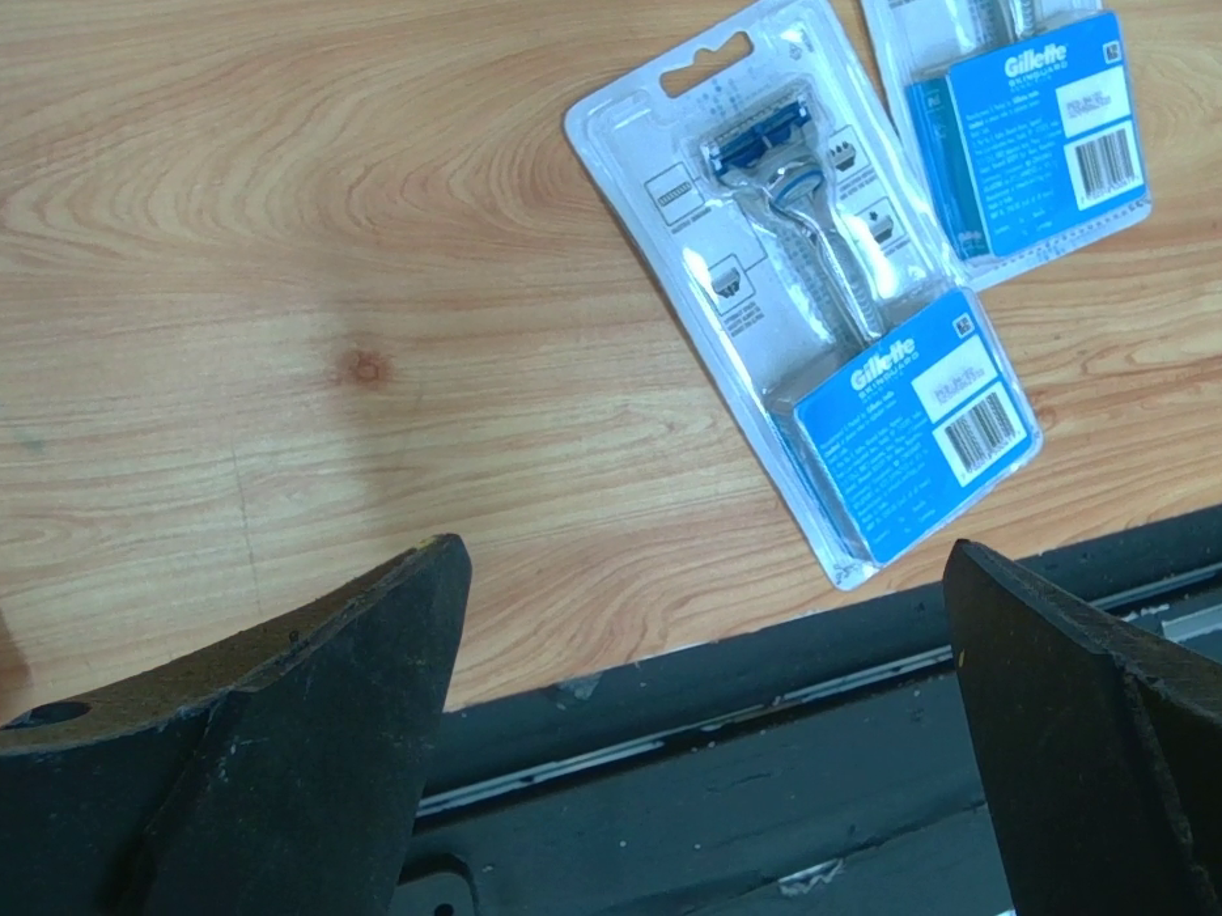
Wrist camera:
Query: If the arm carries something sideways from the pack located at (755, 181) to the barcode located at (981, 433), which direction does it move across the picture, right or left?
Result: right
Query: If the gripper were lined up over the pack but meant to reach the barcode, which way should it shift in the image, right or left?
Result: right
